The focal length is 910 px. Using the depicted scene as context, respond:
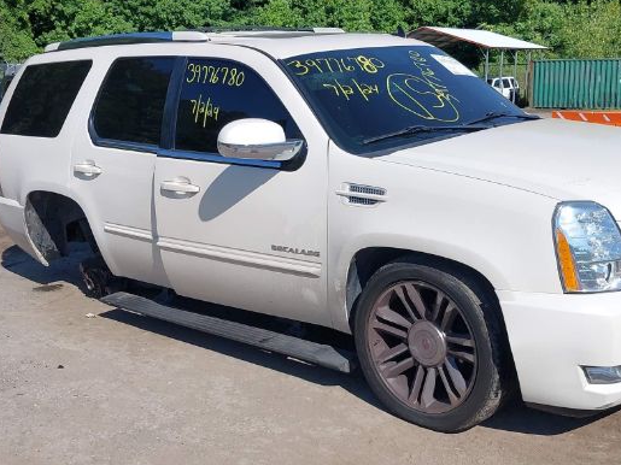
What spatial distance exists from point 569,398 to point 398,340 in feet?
3.08

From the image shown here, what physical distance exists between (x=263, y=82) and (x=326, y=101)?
39 cm

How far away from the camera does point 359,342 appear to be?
4.58 m

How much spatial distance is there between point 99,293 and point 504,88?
1178 inches

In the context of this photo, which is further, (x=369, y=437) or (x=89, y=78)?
(x=89, y=78)

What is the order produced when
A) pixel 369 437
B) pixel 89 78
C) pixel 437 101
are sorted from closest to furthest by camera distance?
pixel 369 437, pixel 437 101, pixel 89 78

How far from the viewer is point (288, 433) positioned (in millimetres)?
4484

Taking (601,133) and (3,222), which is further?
(3,222)

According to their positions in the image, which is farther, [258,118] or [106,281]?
[106,281]

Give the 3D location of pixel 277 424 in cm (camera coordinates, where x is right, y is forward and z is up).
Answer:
(-16, 459, -97)

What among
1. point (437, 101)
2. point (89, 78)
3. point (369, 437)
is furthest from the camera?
point (89, 78)

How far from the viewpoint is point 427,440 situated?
4279 mm

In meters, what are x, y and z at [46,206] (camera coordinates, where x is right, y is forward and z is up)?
(-1.89, 6.70, 0.18)

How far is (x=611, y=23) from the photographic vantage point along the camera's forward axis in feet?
123

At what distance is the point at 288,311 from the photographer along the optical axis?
4997 millimetres

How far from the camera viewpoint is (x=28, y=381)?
539cm

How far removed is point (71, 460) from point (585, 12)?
38.9 metres

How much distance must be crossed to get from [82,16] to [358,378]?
1280 inches

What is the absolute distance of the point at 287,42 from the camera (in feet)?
17.4

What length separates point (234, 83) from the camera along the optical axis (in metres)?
5.20

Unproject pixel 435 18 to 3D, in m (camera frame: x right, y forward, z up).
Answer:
(6.57, 47.26, 11.21)

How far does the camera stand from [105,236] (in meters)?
6.01

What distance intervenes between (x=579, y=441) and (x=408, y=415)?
0.83m
